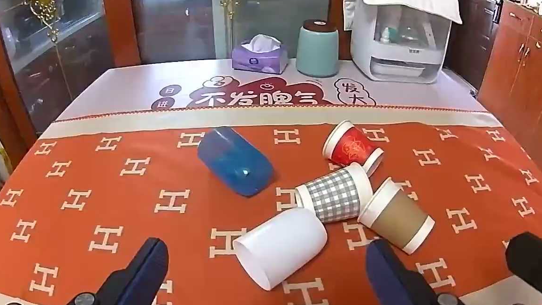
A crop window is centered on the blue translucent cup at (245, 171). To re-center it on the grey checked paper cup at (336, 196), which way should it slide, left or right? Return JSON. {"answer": "right"}
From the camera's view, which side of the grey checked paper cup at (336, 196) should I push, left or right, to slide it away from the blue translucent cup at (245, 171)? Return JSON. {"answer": "left"}
